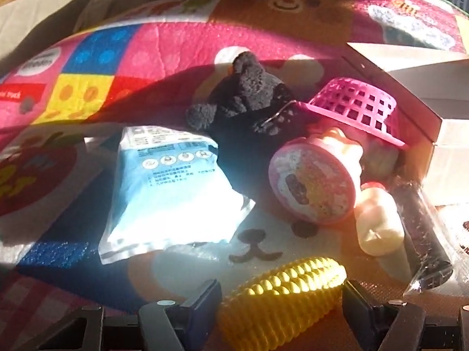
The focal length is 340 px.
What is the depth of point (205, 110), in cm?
20.9
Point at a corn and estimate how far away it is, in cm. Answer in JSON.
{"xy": [284, 305], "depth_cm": 13.5}
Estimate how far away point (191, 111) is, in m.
0.210
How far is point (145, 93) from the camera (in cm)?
37.2
